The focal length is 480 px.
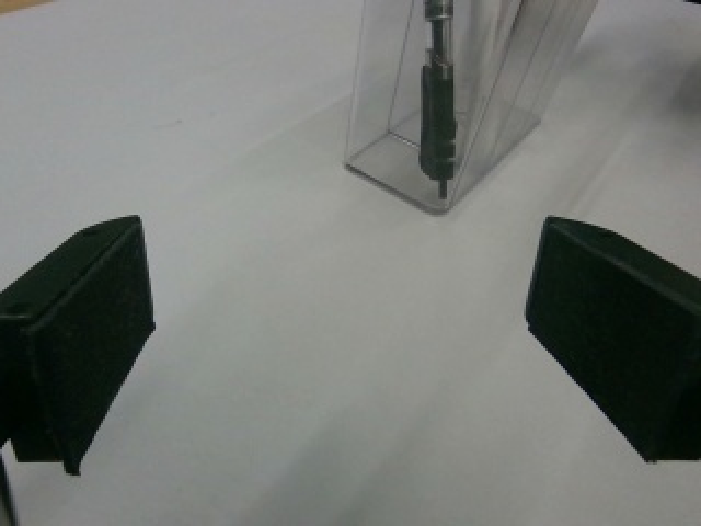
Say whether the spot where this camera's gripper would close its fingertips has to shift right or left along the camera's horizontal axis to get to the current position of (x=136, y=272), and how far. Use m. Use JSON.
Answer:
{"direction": "left", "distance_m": 0.037}

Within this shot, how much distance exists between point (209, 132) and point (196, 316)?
125mm

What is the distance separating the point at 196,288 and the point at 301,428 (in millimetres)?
70

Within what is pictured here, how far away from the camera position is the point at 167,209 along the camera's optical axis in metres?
0.210

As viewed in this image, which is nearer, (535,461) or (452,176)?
(535,461)

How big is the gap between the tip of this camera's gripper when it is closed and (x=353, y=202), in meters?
0.122

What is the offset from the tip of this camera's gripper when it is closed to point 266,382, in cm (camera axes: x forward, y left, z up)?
(4.9, 2.3, -4.4)

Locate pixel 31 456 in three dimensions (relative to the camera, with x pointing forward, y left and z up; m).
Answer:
(0.067, 0.048, -0.029)

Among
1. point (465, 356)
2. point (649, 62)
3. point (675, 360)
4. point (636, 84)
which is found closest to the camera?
point (675, 360)

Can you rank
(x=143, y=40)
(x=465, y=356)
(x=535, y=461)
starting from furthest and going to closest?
(x=143, y=40) > (x=465, y=356) > (x=535, y=461)

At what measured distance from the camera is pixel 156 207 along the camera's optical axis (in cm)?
21.0

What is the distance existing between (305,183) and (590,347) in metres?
0.167

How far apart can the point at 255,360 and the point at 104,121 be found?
178 mm

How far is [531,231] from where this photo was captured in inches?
8.91

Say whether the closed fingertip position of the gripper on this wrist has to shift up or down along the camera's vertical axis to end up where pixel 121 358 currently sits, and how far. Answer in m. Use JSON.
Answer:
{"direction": "down", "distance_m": 0.022}

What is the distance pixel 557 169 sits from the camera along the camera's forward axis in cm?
26.5

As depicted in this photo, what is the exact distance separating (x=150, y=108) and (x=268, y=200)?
0.354ft

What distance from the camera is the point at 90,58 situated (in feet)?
0.981

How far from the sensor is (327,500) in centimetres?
13.3

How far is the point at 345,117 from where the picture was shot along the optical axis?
28.0cm

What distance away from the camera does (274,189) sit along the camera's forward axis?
22.8 centimetres

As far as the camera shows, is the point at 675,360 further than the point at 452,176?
No

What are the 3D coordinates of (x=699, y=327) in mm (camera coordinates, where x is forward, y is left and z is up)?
(70, -48, -9)

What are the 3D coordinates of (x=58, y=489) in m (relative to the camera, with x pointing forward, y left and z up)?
(0.125, 0.082, -0.064)

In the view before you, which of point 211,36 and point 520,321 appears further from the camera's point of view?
point 211,36

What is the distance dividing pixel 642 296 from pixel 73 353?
0.089 metres

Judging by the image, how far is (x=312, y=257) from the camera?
19.9 centimetres
